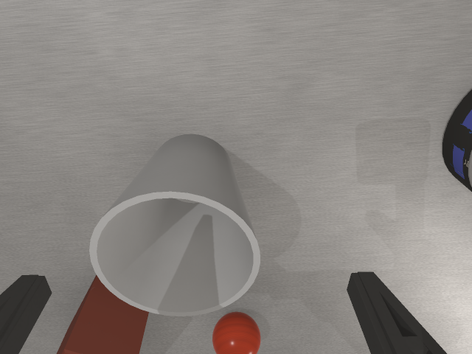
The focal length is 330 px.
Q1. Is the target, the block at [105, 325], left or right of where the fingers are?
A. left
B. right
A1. A.

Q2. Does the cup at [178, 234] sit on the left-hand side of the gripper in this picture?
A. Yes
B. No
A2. A.

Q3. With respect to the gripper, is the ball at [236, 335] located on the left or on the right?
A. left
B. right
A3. B.

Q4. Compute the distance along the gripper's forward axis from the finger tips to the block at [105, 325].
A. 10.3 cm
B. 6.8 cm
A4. B.

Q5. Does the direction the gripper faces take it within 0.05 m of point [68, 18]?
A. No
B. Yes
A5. A.

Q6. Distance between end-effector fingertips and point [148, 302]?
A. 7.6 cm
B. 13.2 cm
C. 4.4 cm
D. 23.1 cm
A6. A.

